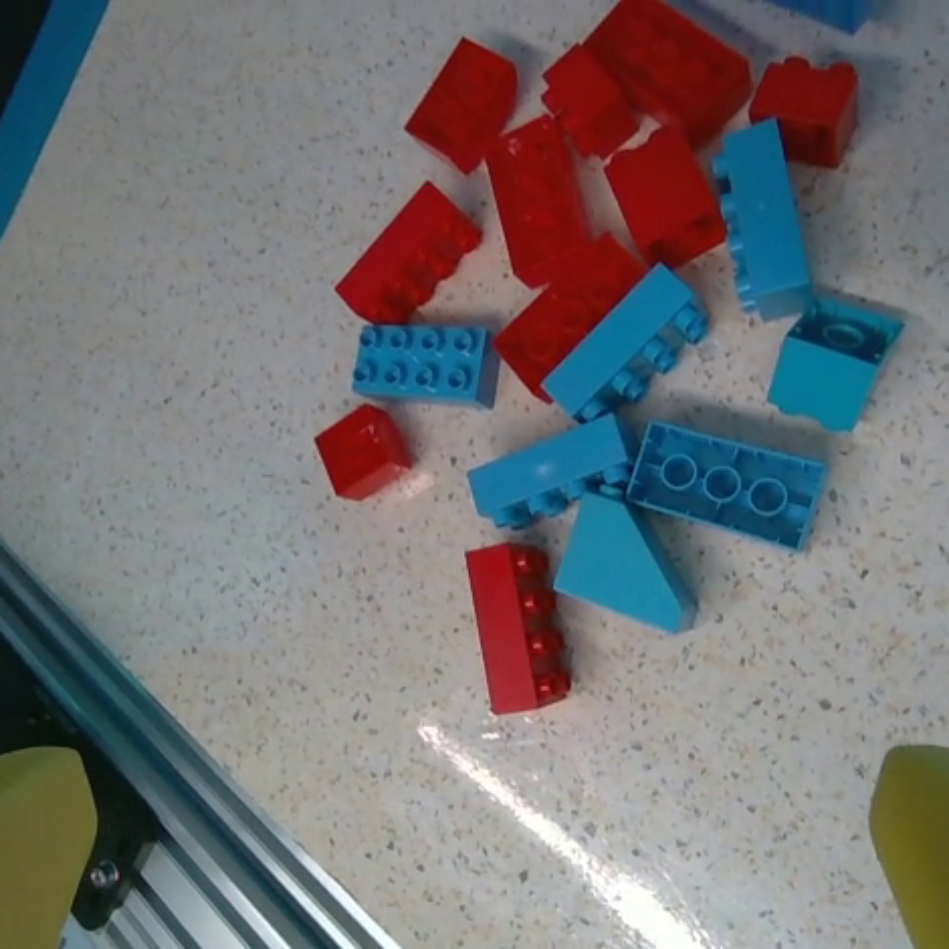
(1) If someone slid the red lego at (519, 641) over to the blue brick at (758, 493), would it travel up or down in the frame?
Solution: Up
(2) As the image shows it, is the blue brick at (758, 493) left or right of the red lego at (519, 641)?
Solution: Right
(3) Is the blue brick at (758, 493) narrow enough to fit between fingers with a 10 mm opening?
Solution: No
